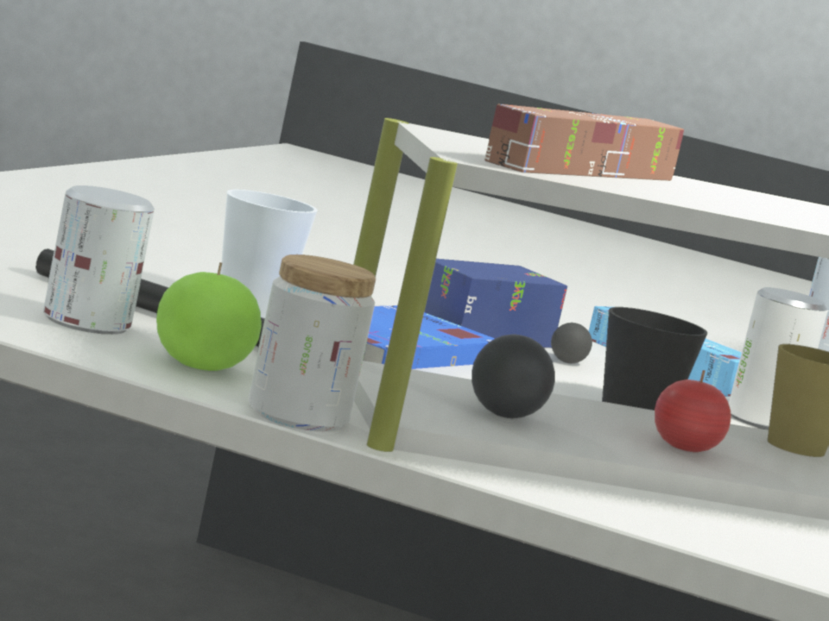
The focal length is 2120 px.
Input: closer to camera: the spot at column 167, row 184 or the ball at pixel column 572, row 342? Use a full sentence.
Output: Of the two, the spot at column 167, row 184 and the ball at pixel column 572, row 342, the one nearest the camera is the ball at pixel column 572, row 342.
Input: Check if the cup at pixel column 262, row 238 is closer to camera than the spot at column 737, row 489. Return a boolean.
Output: False
Input: The spot at column 261, row 258 is it farther from camera than the spot at column 291, row 350? Return a boolean.
Output: True
Input: Looking at this photo, what's the depth of the can at pixel column 98, row 260? A rough figure will do. Use a full sentence.
Output: By my estimate, the can at pixel column 98, row 260 is 6 feet from the camera.
Input: What depth would a depth sensor at the camera report for the box at pixel column 582, row 144? A rough figure will do. Use a full sentence.
Output: By my estimate, the box at pixel column 582, row 144 is 5 feet from the camera.
Input: Between the spot at column 235, row 364 and the spot at column 55, row 198, which is further from where the shot was taken? Use a full sentence.
Output: When the spot at column 55, row 198 and the spot at column 235, row 364 are compared by camera distance, the farther is the spot at column 55, row 198.
Input: How far is it from the ball at pixel column 572, row 342 over to the cup at pixel column 262, row 238? A rough figure will do. Use a full sentence.
Output: In the real scene, the ball at pixel column 572, row 342 and the cup at pixel column 262, row 238 are separated by 1 foot, point to point.
